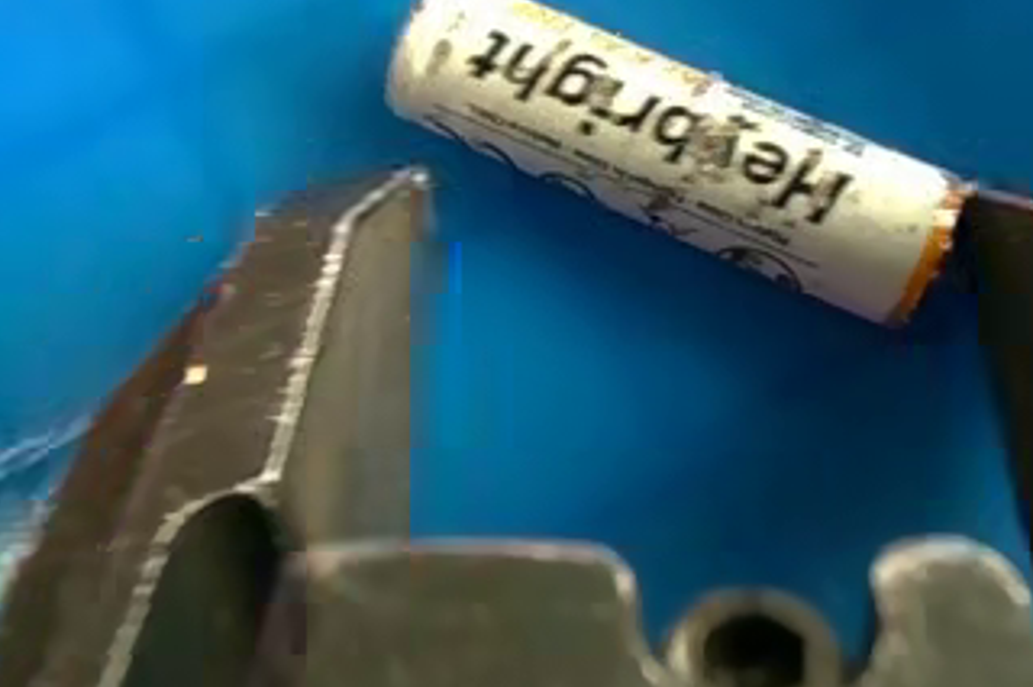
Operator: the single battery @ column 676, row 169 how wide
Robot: ~13 mm
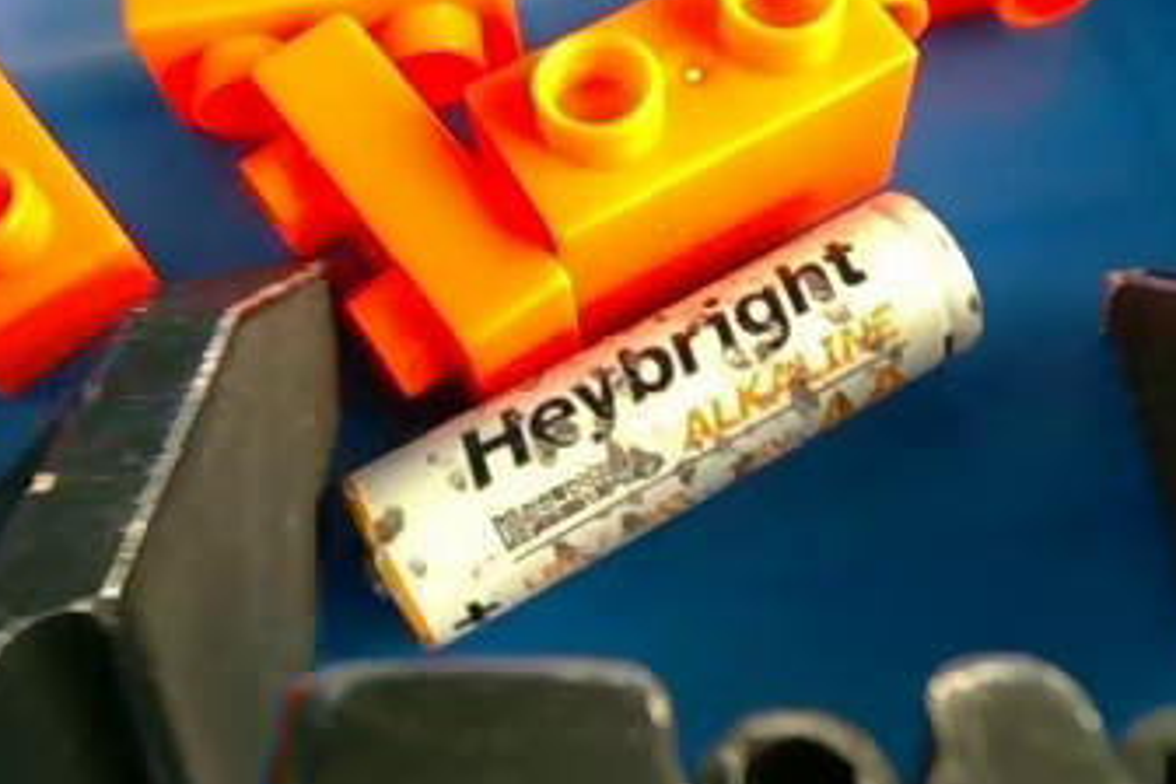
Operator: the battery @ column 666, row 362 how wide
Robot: ~14 mm
